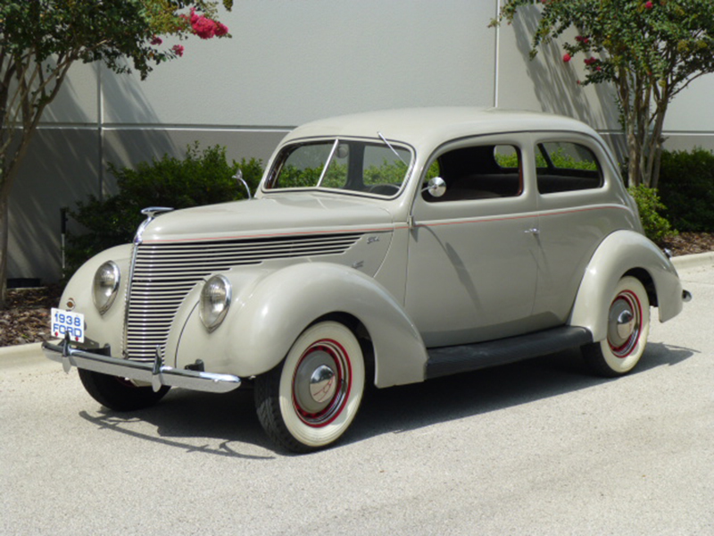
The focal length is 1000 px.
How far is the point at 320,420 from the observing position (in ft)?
18.4

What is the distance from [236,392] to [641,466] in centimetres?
278

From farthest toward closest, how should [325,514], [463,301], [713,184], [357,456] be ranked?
1. [713,184]
2. [463,301]
3. [357,456]
4. [325,514]

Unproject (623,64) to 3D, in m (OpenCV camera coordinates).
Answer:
(3.58, -2.73, 13.48)

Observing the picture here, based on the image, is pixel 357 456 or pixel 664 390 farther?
pixel 664 390

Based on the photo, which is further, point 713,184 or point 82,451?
point 713,184

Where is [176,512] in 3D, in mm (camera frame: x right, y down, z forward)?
(-836, 1129, 4637)

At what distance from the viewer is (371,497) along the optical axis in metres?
4.85

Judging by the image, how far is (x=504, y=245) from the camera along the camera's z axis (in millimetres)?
6641

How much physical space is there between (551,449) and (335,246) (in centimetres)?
170

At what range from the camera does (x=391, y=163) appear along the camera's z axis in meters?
6.54

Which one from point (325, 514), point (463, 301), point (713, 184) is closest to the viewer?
point (325, 514)

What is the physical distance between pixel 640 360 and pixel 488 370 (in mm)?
1244

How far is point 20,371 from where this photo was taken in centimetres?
746

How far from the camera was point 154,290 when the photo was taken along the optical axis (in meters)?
5.58

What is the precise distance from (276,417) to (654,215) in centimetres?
905

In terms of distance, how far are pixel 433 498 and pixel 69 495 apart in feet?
5.81

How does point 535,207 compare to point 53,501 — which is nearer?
point 53,501

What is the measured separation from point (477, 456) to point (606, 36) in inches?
365

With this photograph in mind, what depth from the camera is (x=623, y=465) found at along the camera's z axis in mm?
5301

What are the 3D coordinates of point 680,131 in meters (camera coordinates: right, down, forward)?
(5.48, -2.30, 16.97)

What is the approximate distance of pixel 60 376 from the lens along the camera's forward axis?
24.2 ft

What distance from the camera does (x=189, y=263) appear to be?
5.60 metres
